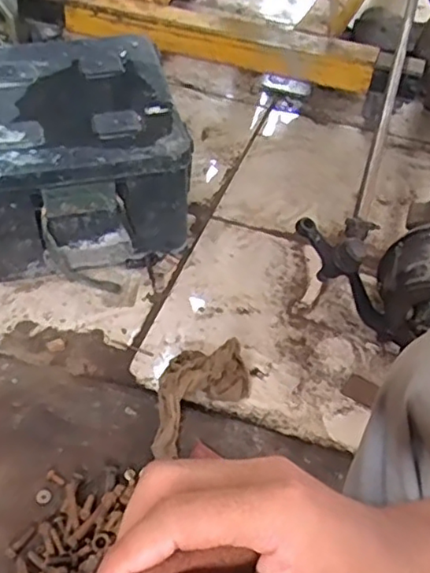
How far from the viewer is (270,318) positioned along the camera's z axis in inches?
40.76

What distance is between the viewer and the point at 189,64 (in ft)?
4.827

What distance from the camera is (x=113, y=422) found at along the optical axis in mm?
868

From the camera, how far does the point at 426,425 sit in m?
0.391

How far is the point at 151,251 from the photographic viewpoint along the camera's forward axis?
1.105 m

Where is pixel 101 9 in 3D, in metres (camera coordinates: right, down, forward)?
(-0.245, -0.596, 1.360)

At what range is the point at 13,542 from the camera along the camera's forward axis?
75.6 centimetres

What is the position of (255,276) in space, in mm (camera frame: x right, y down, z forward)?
(73, -17, 1103)

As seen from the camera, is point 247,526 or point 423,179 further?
point 423,179

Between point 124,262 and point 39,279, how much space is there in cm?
14.8

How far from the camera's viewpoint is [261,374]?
95.9cm

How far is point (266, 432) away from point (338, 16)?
100.3cm

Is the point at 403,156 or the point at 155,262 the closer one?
the point at 155,262

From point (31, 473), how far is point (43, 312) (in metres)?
0.297

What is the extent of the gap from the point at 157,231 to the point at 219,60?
515mm

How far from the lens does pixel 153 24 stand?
1354mm

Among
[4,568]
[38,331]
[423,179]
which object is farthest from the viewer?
[423,179]

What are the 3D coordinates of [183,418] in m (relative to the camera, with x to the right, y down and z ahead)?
(-0.046, 0.189, 0.871)

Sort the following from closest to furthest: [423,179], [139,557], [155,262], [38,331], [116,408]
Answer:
[139,557] → [116,408] → [38,331] → [155,262] → [423,179]

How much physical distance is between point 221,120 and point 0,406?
2.639ft

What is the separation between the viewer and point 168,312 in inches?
40.80

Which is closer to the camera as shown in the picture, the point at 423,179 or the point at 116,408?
the point at 116,408

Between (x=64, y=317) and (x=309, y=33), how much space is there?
2.528 feet
